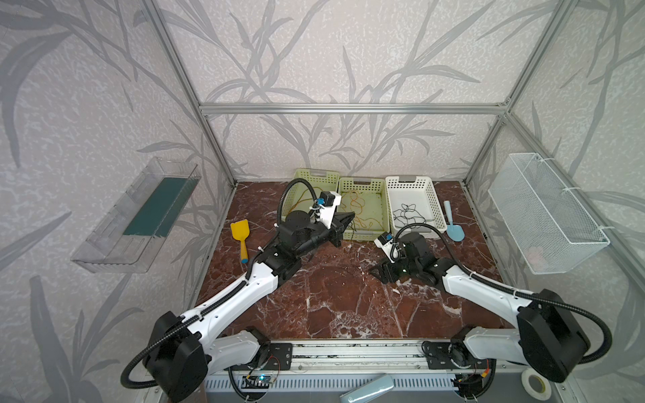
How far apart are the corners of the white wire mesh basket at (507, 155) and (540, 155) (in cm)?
9.5
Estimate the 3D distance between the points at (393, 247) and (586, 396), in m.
0.67
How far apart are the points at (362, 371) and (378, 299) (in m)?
0.22
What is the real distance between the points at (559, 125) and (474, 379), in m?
0.81
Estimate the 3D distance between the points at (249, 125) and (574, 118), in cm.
111.1
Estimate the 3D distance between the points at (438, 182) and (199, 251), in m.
1.13
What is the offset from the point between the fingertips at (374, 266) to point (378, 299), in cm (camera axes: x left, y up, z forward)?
-1.9, -12.0, 1.8
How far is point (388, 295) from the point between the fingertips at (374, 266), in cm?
12.6
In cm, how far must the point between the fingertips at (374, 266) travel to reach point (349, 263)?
13.3
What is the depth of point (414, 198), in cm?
115.9
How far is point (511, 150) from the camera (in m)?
0.98
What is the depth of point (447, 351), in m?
0.76
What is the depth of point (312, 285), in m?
0.90
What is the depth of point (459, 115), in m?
1.02
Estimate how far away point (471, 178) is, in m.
1.24
